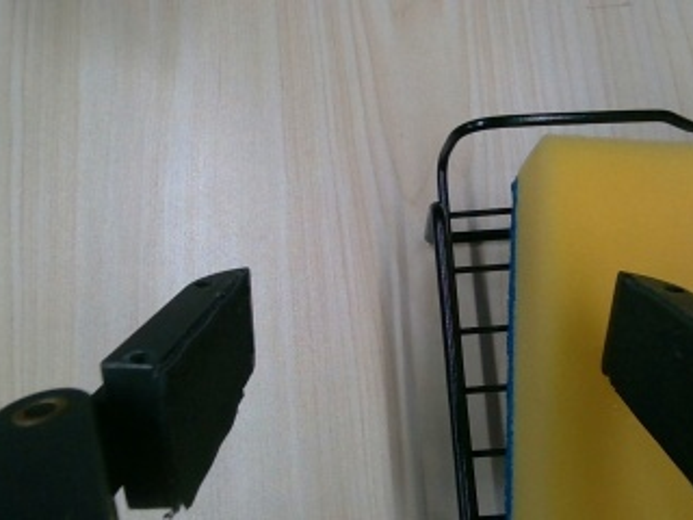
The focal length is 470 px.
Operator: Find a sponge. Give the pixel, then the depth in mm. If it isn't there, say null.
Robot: column 672, row 237, 107 millimeters
